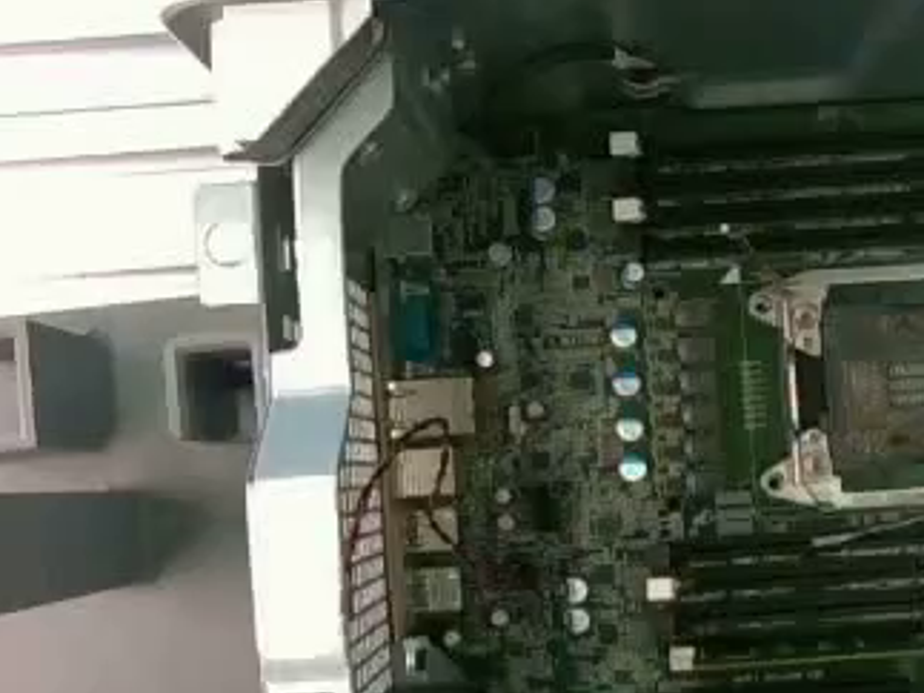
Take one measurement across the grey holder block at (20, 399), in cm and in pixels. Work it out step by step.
True span ~ 3.8 cm
Endpoints: (13, 325), (26, 453)
Span in the image = sqrt((26 - 13)**2 + (453 - 325)**2) = 129 px
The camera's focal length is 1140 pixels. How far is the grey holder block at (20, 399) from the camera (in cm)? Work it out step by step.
Distance = focal length * true span / span in the image = 1140 * 3.8 / 129 = 33.6 cm
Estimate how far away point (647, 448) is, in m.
0.36
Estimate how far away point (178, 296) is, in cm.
37.3
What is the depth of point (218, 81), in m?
0.21
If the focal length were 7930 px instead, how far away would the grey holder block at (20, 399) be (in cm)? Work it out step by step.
Distance = focal length * true span / span in the image = 7930 * 3.8 / 129 = 233.6 cm
